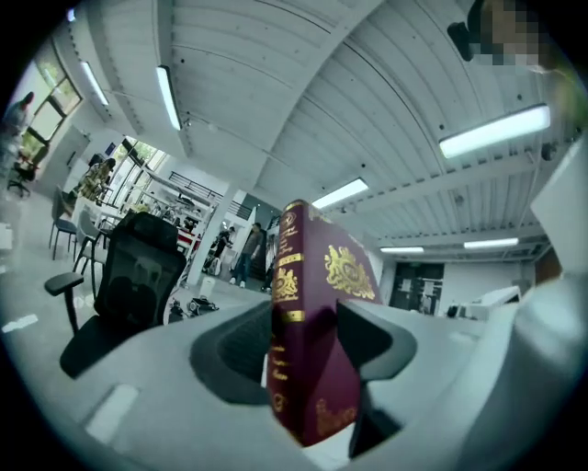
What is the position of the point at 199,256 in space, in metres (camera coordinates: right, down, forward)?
(-2.295, 0.544, 2.751)

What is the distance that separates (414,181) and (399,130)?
36.74 inches

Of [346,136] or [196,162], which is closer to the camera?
[346,136]

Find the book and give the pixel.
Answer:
[313,350]

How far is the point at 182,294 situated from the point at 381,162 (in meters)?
4.016

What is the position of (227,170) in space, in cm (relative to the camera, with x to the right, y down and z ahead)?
(-189.9, -161.8, 320.8)

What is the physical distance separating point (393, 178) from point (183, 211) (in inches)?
152.81

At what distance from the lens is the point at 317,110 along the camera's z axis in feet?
4.397

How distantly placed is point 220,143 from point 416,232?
4.965 m

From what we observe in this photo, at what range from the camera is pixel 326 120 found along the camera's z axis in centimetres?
143.4

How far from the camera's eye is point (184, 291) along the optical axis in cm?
215.7

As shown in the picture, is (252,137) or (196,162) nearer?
(252,137)

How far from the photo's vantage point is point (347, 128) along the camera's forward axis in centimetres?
143.8

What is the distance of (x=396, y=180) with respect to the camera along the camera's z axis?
6.170ft

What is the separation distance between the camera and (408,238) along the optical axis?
10.929ft

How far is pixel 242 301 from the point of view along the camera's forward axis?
2996 mm

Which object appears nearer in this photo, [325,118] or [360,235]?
[325,118]

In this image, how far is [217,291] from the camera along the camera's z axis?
293.2 cm
